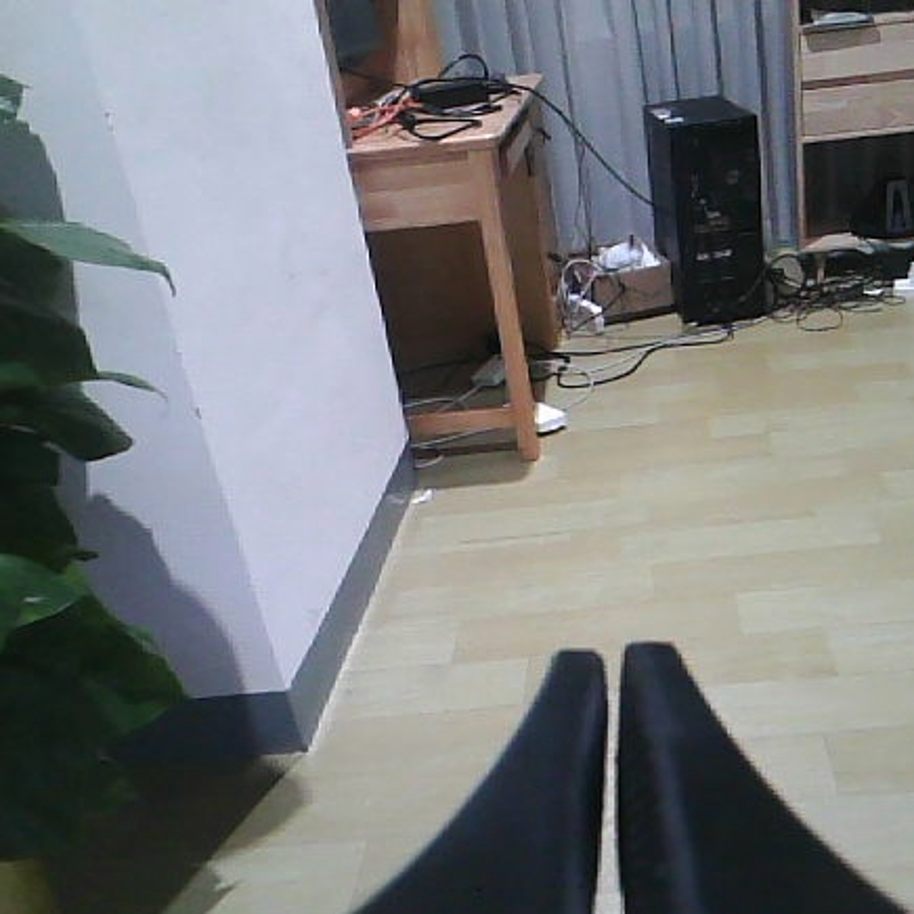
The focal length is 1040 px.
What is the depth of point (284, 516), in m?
1.560
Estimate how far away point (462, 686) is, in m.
1.644
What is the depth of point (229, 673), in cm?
124.9
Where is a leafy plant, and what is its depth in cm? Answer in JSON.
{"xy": [66, 680], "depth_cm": 91.5}
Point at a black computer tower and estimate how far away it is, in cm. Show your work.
Location: (701, 137)
Edges: (698, 99), (718, 321)
Size in pixels = √((718 − 698)² + (321 − 99)²) = 223 px
Physical size ≈ 65.3 cm
Depth = focal length × physical size ÷ size in pixels = 1040 × 65.3 ÷ 223 = 304.5 cm
